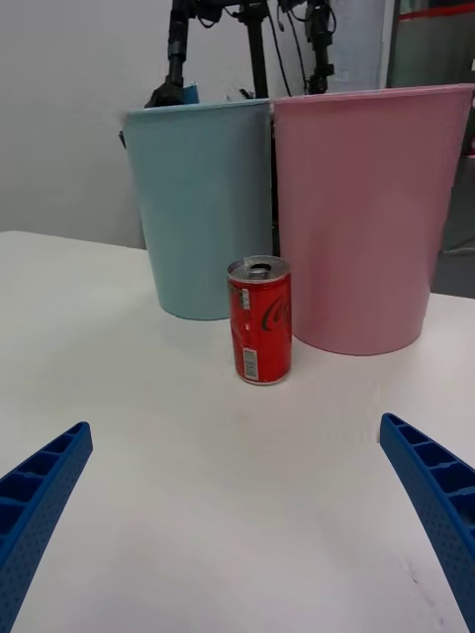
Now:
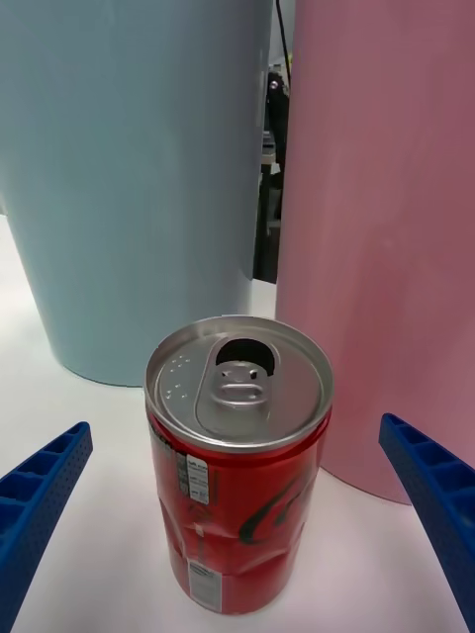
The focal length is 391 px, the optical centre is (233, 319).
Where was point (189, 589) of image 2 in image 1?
[244, 371]
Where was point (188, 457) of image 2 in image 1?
[242, 289]
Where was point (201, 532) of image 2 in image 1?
[248, 328]
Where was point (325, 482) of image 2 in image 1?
[308, 348]
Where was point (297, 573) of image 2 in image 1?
[292, 374]
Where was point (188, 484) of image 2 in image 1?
[242, 302]
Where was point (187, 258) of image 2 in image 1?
[236, 245]
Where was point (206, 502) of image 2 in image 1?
[249, 308]
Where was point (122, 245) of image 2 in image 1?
[206, 240]
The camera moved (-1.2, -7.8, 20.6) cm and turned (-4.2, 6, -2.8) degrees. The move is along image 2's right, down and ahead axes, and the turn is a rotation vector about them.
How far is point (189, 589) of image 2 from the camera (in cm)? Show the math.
Same point in image 1: (244, 371)
Lens distortion: too large to triangulate
Estimated depth ≈ 14.1 cm
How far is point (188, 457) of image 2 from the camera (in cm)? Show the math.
Same point in image 1: (242, 289)
Lens distortion: small
Without the rotation = (242, 289) rotated by (4.2, -6, 2.8) degrees = (203, 259)
Parallax in y = 259 - 457 = -198 px
Pixels from centre = 259 - 319 = -60 px
Depth = (focal length · move down - pixels from centre · move ahead) / parallax = (391 · (-7.8) - (-60) · 20.6) / (-198) = (-3049.8 - (-1236)) / (-198) = -1813.8 / (-198) = 9.2 cm
